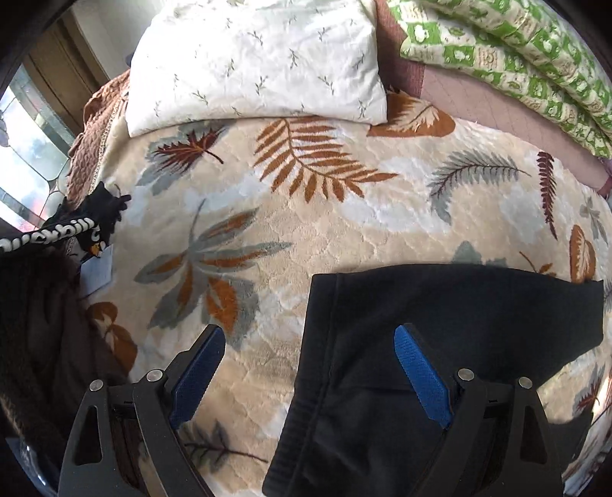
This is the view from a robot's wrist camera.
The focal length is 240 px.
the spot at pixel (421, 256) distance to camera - 0.230 meters.
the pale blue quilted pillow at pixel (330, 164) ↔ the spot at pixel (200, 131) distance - Not visible.
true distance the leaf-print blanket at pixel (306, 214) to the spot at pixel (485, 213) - 0.237 meters.
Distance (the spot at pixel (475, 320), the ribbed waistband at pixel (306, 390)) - 0.179 meters.
